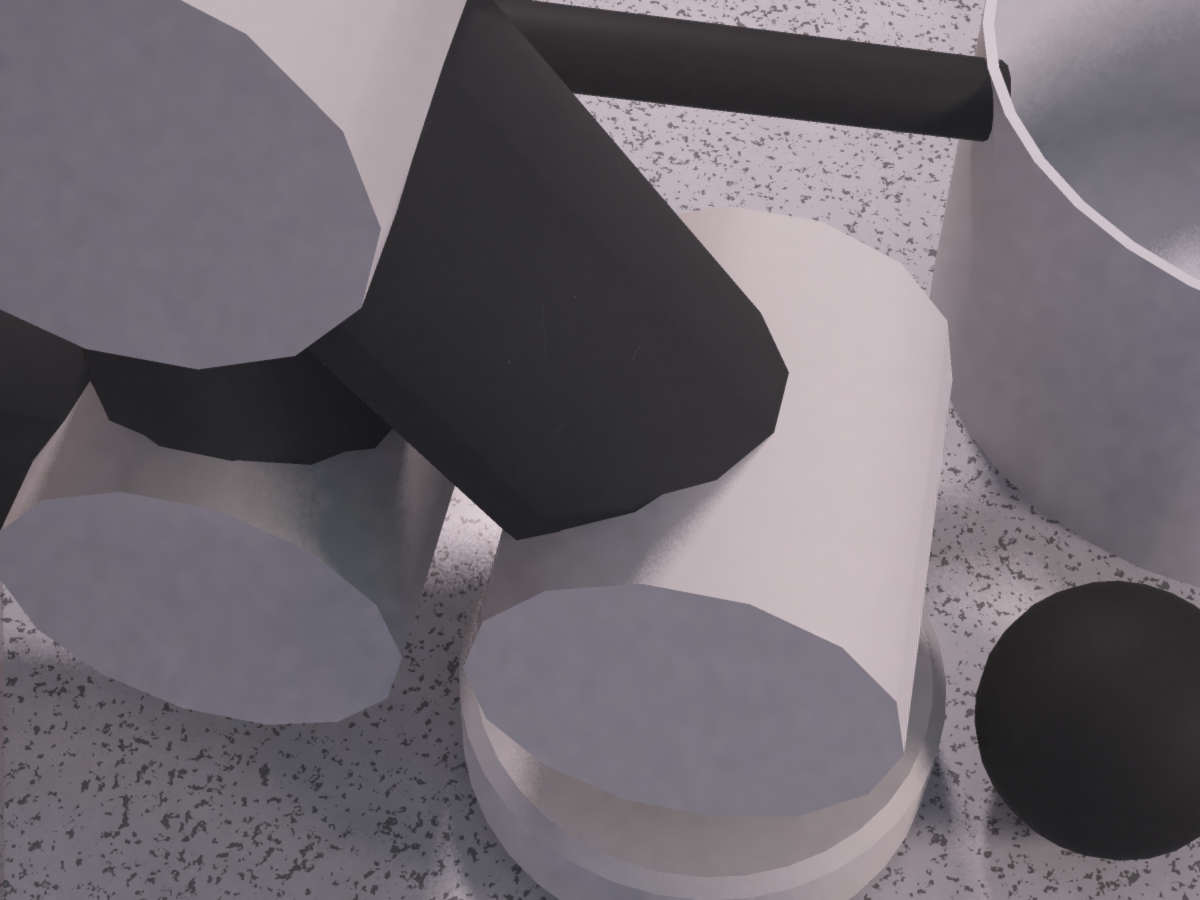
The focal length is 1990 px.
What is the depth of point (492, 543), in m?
0.57
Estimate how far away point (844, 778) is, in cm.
43.0
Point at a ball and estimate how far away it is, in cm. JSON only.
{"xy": [1098, 720], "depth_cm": 46.5}
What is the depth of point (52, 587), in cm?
45.3
